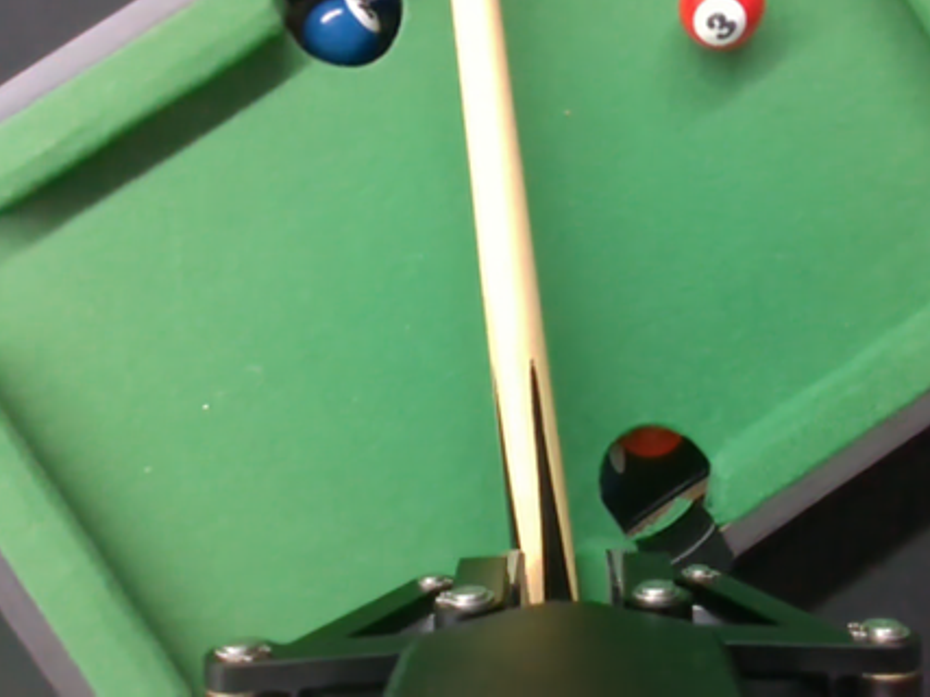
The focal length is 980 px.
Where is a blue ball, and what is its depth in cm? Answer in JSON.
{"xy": [340, 27], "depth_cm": 29.9}
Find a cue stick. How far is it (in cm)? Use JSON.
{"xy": [499, 240], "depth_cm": 27.5}
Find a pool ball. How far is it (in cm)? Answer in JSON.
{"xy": [722, 5], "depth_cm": 28.1}
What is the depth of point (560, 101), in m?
0.301
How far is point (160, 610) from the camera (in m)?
0.292
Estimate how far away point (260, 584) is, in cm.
29.4
